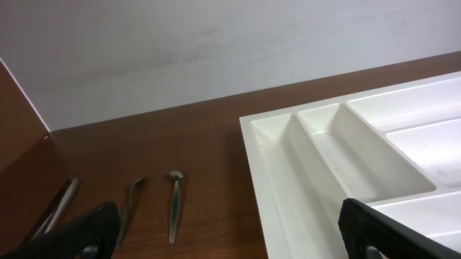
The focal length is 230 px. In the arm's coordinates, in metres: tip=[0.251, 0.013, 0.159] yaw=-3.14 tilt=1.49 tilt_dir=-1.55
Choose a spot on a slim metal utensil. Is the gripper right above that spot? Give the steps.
Slim metal utensil: at (176, 175)
Where the gripper would land: below the picture
Error right in the picture: about -0.126 m
Error up in the picture: about 0.228 m
Picture right, in the arm's axes = (cos(yaw), sin(yaw)) = (cos(-3.14), sin(-3.14)) = (-1.000, -0.002)
Picture up, in the arm's axes = (-sin(yaw), cos(yaw)) = (0.002, -1.000)
Move = error right * picture right + error up * picture up = -0.126 * (-1.000, -0.002) + 0.228 * (0.002, -1.000) = (0.126, -0.228) m
Goal = tip + move = (0.251, 0.013) + (0.126, -0.228) = (0.377, -0.215) m
Distance to move = sqrt(0.126^2 + (-0.228)^2) = 0.260 m
Lined up (within 0.02 m)? 0.260 >= 0.02, so no
